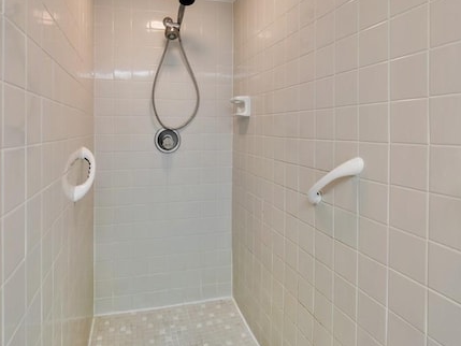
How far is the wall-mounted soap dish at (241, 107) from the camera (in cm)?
168.1
